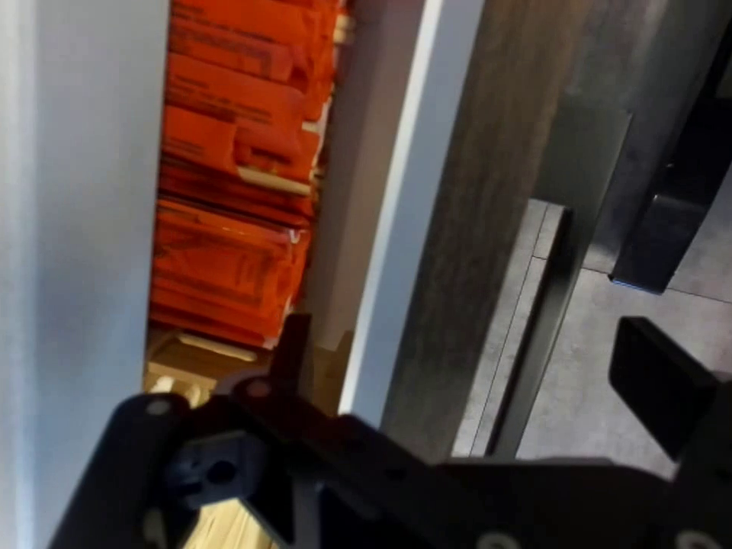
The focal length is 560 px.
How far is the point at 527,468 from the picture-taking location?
0.095m

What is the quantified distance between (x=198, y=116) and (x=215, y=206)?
32mm

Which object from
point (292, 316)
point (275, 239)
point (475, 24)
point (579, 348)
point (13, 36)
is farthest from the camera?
point (579, 348)

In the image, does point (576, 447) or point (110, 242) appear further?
point (576, 447)

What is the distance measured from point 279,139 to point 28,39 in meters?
0.108

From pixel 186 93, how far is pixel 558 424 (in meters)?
0.980

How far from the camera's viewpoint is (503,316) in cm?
97.3

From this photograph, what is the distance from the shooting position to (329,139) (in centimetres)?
19.4

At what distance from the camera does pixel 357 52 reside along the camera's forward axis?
0.597 feet

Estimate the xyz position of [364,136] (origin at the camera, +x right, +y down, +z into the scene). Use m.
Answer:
(0.000, -0.046, 0.188)

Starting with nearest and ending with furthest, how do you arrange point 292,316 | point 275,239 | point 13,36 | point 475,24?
point 13,36 → point 475,24 → point 292,316 → point 275,239

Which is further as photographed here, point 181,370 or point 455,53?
point 181,370

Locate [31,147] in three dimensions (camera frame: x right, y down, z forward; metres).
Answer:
(-0.053, -0.020, 0.088)

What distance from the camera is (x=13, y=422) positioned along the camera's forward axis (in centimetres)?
10.3

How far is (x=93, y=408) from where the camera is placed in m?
0.124

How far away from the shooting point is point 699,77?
720 millimetres

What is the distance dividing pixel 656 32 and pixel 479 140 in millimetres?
870

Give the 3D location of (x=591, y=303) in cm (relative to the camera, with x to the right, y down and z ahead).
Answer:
(37.5, 4.9, 94.1)

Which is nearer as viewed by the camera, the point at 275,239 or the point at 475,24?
the point at 475,24

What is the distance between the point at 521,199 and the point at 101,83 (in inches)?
3.36

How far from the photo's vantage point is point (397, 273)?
0.417 feet

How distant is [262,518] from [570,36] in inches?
4.37

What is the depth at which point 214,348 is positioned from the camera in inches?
8.48
